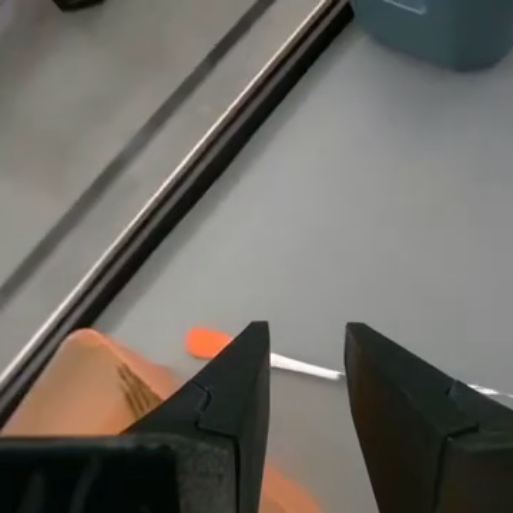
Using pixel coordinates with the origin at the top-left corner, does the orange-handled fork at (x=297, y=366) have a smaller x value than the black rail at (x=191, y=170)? no
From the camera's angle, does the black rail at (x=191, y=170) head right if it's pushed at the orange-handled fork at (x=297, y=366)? yes
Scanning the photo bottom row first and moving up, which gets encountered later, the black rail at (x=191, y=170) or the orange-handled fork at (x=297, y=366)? the black rail
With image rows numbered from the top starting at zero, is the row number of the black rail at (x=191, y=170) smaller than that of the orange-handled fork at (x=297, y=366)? yes
